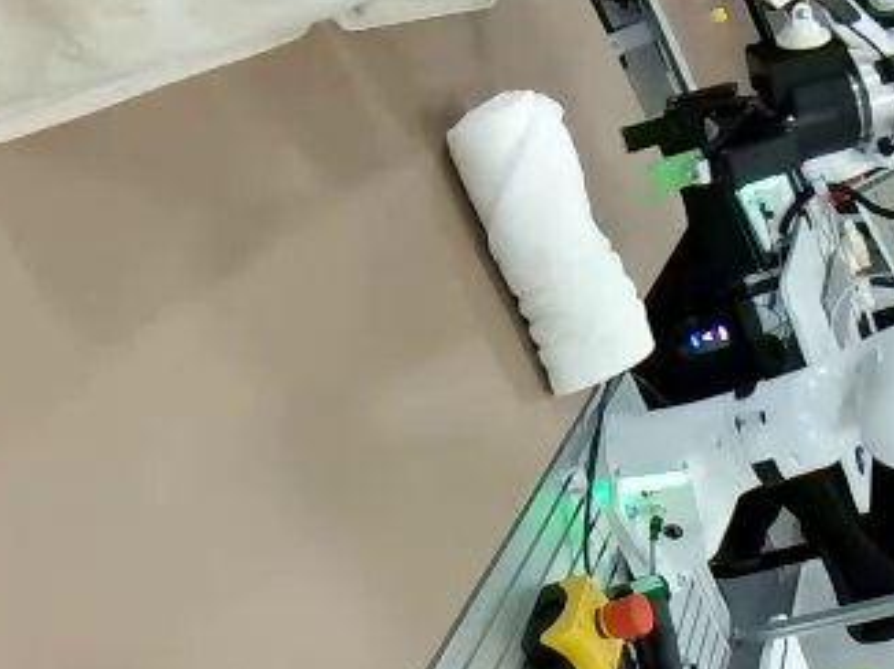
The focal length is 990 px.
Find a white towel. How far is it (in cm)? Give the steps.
Pixel: (549, 272)
Edge pixels: (492, 100), (608, 376)
Size in pixels = √((608 − 492)² + (376 − 100)²) = 299 px
True size ≈ 20.5 cm
Distance = focal length × true size ÷ size in pixels = 990 × 20.5 ÷ 299 = 67.9 cm
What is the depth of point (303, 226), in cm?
51.1
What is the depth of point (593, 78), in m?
1.002
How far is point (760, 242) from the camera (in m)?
2.042
